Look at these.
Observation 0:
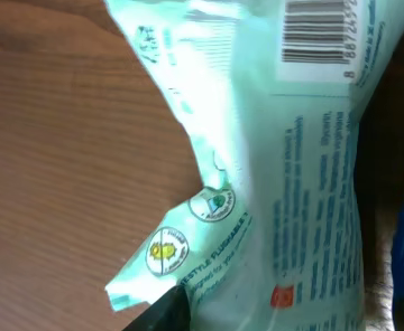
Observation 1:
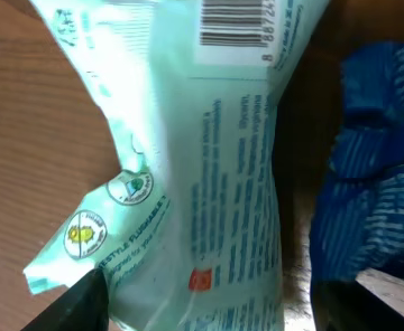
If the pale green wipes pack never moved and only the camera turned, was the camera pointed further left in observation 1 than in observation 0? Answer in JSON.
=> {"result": "no"}
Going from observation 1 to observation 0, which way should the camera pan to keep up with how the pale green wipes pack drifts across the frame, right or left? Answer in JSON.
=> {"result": "right"}
